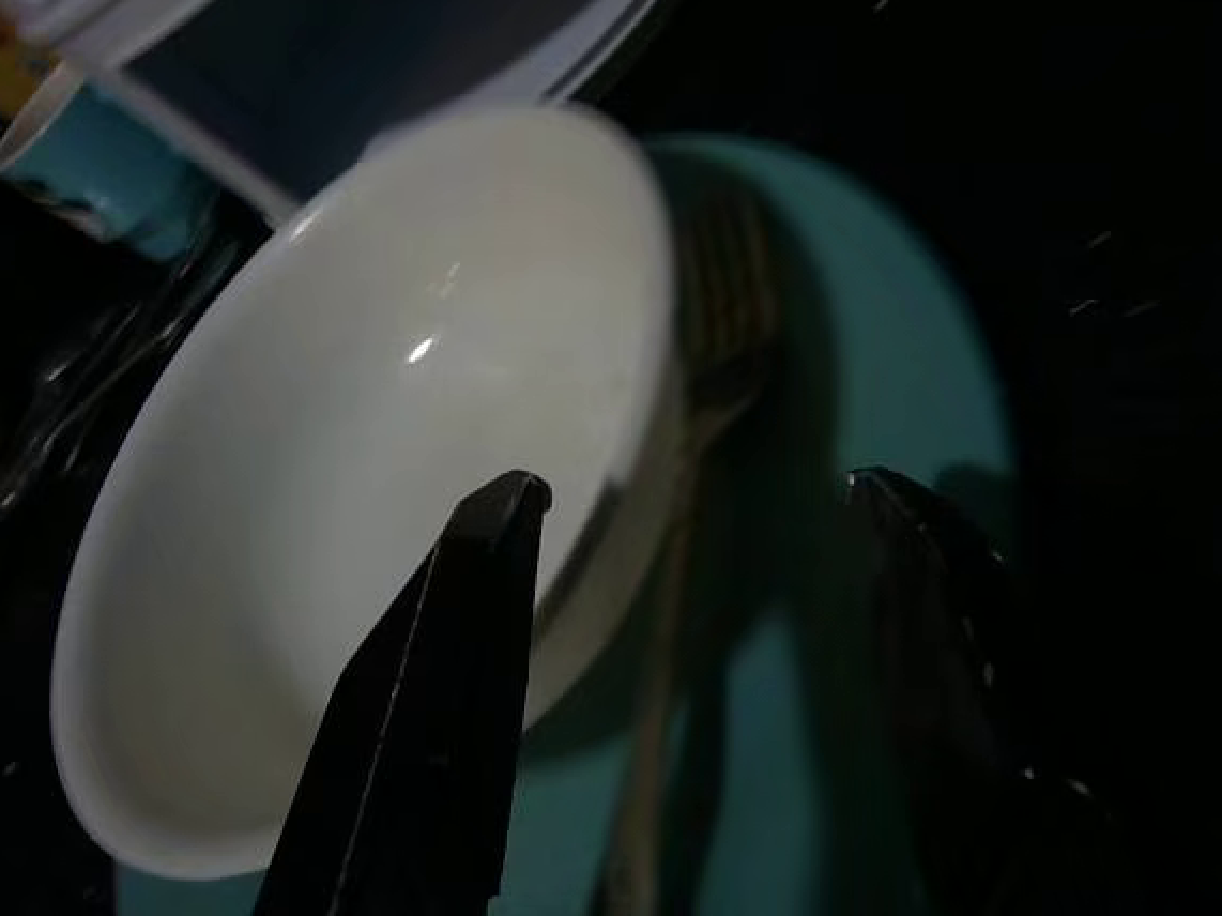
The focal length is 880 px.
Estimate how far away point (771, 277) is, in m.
0.18
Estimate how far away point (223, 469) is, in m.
0.20
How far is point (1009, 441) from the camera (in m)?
0.14
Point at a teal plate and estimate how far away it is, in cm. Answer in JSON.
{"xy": [891, 362], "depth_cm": 15.7}
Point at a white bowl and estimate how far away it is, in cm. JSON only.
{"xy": [375, 491], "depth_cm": 20.6}
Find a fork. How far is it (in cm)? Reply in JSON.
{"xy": [726, 390], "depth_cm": 16.2}
